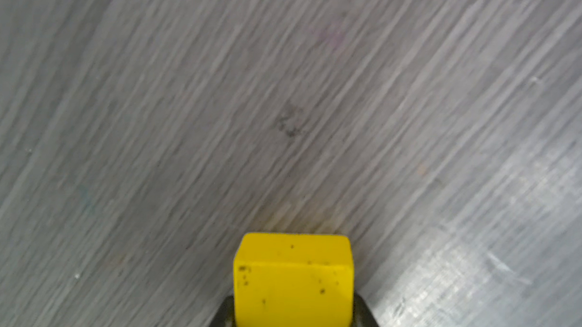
I'm the arm. In my wrist camera, how far is the small yellow block at [291, 271] above or below where I'm pointing? Measure in centimetres. Answer in a sentence.
=> In gripper coordinates, the vertical delta from the gripper's pointing axis to the small yellow block at [291, 271] is 2.3 cm up.
How far is the small yellow block at [291, 271] laterally from where the fingertips are? Measure in centimetres. Answer in a sentence.
=> The off-center distance of the small yellow block at [291, 271] from the gripper centerline is 0.3 cm left.
The small yellow block at [291, 271] — depth? Measure in centimetres. Answer in a sentence.
=> The estimated depth of the small yellow block at [291, 271] from the camera is 7.8 cm.
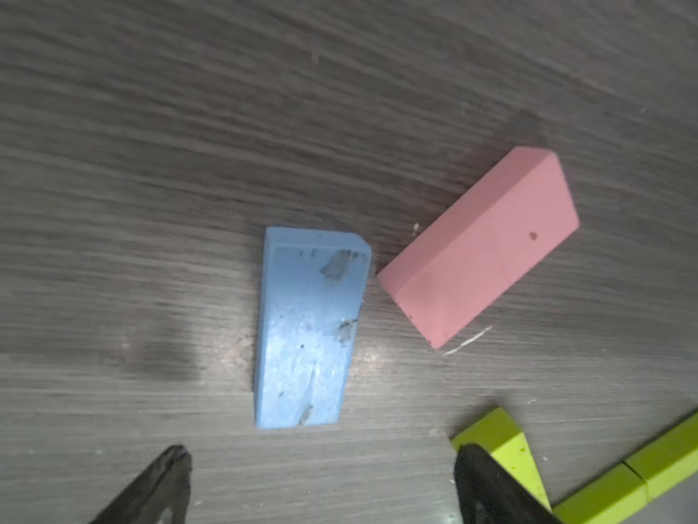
I'm the arm. In my wrist camera, how far is the longer light blue block at [316, 264] above or below where I'm pointing? Measure in centimetres. Answer in a sentence.
=> In gripper coordinates, the vertical delta from the gripper's pointing axis to the longer light blue block at [316, 264] is 5.3 cm up.
How far is the pink block at [508, 222] laterally from where the fingertips are? Measure in centimetres. Answer in a sentence.
=> The off-center distance of the pink block at [508, 222] from the gripper centerline is 5.4 cm right.
The pink block at [508, 222] — depth? Measure in centimetres. Answer in a sentence.
=> The estimated depth of the pink block at [508, 222] from the camera is 9.2 cm.
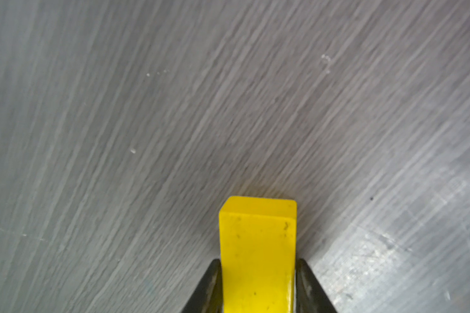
I'm the arm. In my wrist camera, how far is the short yellow block at [257, 222] above or below where I'm pointing? Measure in centimetres. Answer in a sentence.
=> In gripper coordinates, the vertical delta from the gripper's pointing axis to the short yellow block at [257, 222] is 2.7 cm up.
How far is the short yellow block at [257, 222] laterally from where the fingertips are? Measure in centimetres. Answer in a sentence.
=> The off-center distance of the short yellow block at [257, 222] from the gripper centerline is 0.3 cm left.
The short yellow block at [257, 222] — depth? Measure in centimetres. Answer in a sentence.
=> The estimated depth of the short yellow block at [257, 222] from the camera is 8.2 cm.
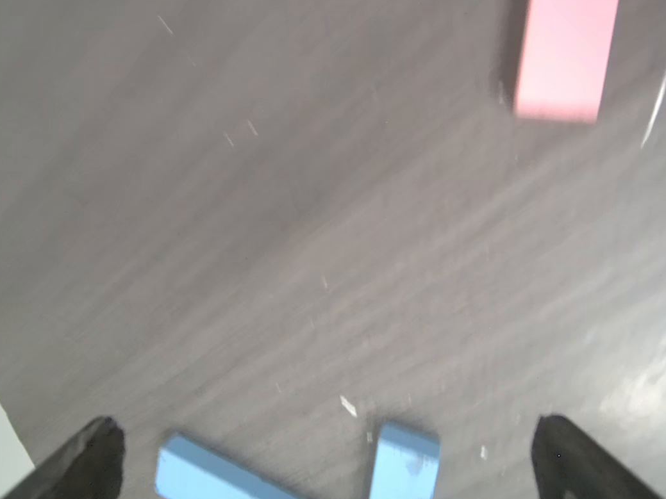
I'm the arm. In my wrist camera, how far is the light blue block at [409, 454] above or below where I'm pointing? Measure in centimetres. Answer in a sentence.
=> In gripper coordinates, the vertical delta from the gripper's pointing axis to the light blue block at [409, 454] is 10.2 cm down.
How far is the light blue block at [409, 454] laterally from where the fingertips are? Measure in centimetres. Answer in a sentence.
=> The off-center distance of the light blue block at [409, 454] from the gripper centerline is 4.2 cm right.
The light blue block at [409, 454] — depth? Measure in centimetres. Answer in a sentence.
=> The estimated depth of the light blue block at [409, 454] from the camera is 20.2 cm.
